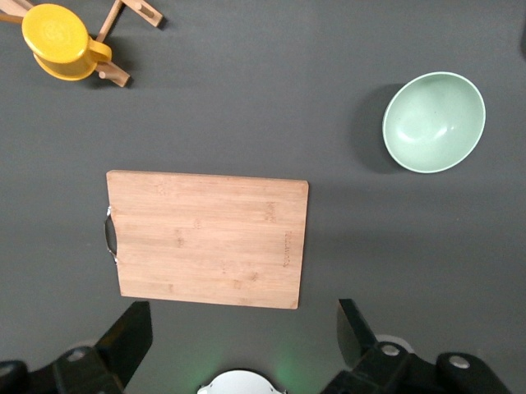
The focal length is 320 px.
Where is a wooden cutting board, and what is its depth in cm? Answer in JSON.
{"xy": [205, 246], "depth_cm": 55.0}
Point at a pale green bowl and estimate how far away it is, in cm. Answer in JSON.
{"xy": [433, 121], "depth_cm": 47.0}
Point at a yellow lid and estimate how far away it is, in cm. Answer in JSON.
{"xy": [57, 31], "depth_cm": 37.6}
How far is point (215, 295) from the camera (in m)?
0.580
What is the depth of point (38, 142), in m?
0.523
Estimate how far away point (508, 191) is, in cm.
50.5
